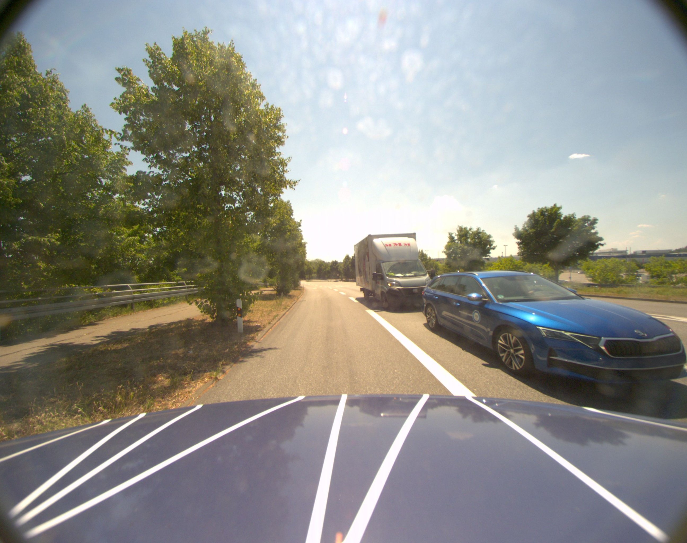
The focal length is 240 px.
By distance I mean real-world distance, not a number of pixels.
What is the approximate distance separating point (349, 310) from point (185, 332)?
6.07 m

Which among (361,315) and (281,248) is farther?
(281,248)

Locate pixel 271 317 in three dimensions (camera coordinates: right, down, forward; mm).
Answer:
(-2769, 1639, 9156)

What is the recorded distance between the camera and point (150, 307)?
36.8 ft

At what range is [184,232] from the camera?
6.81 meters

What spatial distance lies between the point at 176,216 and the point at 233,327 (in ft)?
11.3

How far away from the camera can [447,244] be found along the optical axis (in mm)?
38294

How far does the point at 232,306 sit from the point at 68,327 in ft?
17.3

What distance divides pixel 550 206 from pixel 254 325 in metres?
31.4

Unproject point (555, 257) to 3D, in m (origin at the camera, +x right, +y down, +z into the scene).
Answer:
(23.74, -1.93, 27.15)

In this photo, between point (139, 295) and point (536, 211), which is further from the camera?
point (536, 211)

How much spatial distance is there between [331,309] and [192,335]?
5909 mm

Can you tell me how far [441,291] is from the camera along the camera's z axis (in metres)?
5.70

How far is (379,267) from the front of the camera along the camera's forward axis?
10.4 metres

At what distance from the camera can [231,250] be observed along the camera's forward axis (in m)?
6.77

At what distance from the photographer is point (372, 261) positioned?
11.3 meters

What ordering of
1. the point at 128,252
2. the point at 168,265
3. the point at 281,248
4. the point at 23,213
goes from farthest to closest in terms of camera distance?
the point at 281,248 > the point at 168,265 > the point at 128,252 > the point at 23,213

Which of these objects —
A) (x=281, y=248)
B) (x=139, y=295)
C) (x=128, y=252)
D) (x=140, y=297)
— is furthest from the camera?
(x=281, y=248)

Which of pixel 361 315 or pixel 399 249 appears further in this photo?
pixel 399 249

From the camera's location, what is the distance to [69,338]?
636 cm

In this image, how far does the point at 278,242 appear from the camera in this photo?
17904mm

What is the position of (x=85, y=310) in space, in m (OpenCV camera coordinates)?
(-8.23, 1.14, 7.67)

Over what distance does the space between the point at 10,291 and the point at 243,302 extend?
6.45 m
